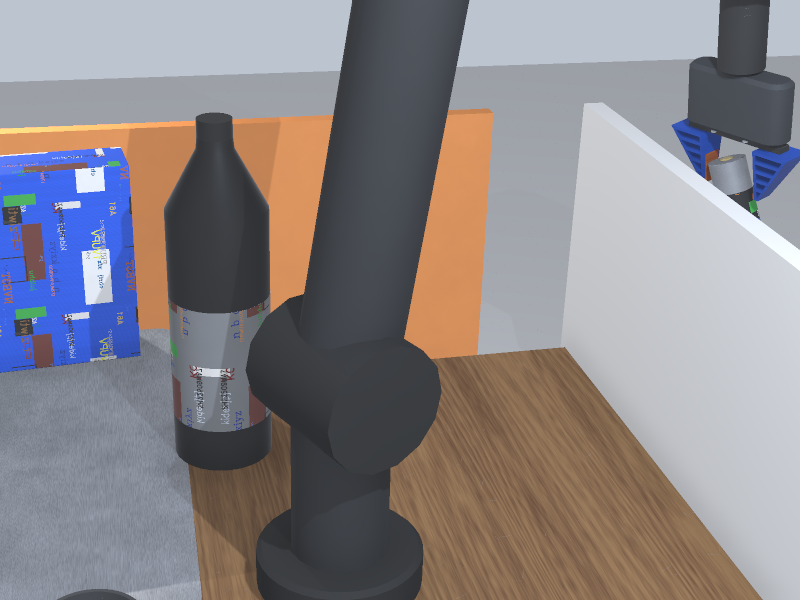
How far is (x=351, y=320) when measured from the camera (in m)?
0.870

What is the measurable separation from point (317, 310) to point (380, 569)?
8.43 inches

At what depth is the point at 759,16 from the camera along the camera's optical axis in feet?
3.405

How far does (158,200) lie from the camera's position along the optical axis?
155.6cm

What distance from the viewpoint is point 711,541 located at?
1062 millimetres

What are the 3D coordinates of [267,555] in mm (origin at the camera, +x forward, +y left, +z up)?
(967, 100, -194)

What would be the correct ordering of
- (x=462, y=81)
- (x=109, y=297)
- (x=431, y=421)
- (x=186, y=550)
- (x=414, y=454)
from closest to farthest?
1. (x=431, y=421)
2. (x=186, y=550)
3. (x=414, y=454)
4. (x=109, y=297)
5. (x=462, y=81)

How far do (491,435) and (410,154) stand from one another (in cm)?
43.7

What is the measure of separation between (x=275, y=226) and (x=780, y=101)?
2.411 feet

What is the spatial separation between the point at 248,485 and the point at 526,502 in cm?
24.2

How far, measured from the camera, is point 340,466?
0.911m

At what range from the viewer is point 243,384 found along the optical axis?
1103 millimetres

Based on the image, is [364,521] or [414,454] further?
[414,454]

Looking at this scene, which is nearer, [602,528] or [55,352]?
[602,528]

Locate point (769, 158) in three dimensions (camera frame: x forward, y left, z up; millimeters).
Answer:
(1071, -310, 119)

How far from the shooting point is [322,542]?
94.2cm

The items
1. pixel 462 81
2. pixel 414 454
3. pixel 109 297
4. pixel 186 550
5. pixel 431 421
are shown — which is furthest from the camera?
pixel 462 81

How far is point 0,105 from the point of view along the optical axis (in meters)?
5.060

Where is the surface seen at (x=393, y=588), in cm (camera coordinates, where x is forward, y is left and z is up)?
(94.3, 0.5, -21.3)

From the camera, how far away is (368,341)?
0.876 meters

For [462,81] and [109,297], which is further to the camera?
[462,81]

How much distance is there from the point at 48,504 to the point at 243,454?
17.1 cm

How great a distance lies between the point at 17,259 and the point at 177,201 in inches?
10.65
